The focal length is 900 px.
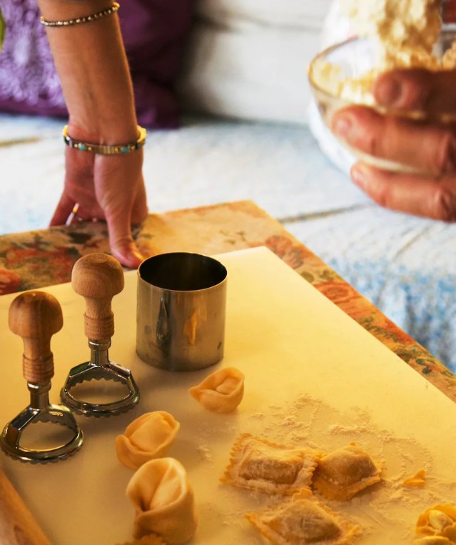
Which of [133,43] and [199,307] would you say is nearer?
[199,307]

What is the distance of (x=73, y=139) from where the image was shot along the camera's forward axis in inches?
49.3

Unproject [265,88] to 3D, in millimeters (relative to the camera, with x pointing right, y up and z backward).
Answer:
(97, 481, -2381)

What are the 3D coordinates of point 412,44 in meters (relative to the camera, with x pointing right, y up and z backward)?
(0.15, 0.18, -0.74)

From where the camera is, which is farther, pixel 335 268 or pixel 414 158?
pixel 335 268

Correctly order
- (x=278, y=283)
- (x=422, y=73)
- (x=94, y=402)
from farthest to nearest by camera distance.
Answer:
(x=278, y=283), (x=94, y=402), (x=422, y=73)

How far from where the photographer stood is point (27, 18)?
226cm

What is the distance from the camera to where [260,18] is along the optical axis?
2.38 metres

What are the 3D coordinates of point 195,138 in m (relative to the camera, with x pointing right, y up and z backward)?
(-0.09, 0.35, -2.35)

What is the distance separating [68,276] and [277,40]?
1.36m

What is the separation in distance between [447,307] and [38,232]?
0.85m

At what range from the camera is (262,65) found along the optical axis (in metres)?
2.37

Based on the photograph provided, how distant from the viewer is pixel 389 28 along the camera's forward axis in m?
0.74

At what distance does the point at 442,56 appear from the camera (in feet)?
2.41

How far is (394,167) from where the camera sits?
619mm

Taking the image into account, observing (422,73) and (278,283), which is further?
(278,283)

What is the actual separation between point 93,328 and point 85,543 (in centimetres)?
23

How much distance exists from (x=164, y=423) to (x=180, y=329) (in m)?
0.14

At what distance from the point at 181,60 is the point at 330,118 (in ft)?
6.19

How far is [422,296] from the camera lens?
5.76 ft

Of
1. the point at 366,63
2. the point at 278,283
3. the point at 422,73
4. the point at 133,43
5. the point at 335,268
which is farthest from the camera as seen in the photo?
the point at 133,43

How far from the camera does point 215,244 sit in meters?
1.29

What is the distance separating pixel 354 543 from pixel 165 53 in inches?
73.5
